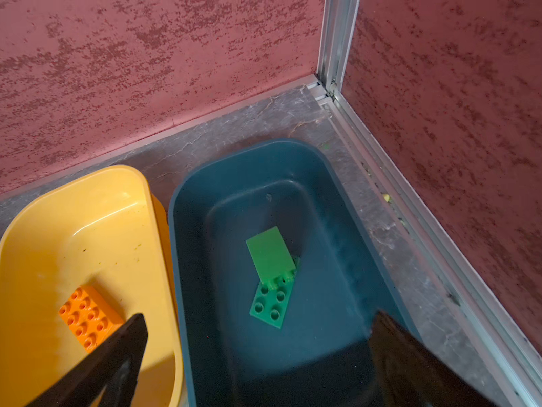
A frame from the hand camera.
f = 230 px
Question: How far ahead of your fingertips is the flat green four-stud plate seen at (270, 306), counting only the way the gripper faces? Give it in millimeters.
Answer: 88 millimeters

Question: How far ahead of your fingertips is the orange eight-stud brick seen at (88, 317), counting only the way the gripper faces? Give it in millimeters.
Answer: 96 millimeters

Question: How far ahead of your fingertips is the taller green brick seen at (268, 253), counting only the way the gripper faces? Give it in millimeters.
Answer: 97 millimeters

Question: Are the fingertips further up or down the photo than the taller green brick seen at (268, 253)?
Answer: down

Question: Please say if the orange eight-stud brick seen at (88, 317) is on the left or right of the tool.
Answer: left

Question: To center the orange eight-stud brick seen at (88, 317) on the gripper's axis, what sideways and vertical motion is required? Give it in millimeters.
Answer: 166 millimeters to the left and 118 millimeters down

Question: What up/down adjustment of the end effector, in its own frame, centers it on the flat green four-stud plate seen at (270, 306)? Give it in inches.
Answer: 3.8 inches down

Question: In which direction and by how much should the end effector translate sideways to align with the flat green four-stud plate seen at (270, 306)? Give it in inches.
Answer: 0.6 inches to the right

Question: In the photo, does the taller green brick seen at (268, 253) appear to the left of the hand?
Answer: no

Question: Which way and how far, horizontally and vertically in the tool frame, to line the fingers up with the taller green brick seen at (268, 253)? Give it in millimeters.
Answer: 14 millimeters to the right and 44 millimeters down

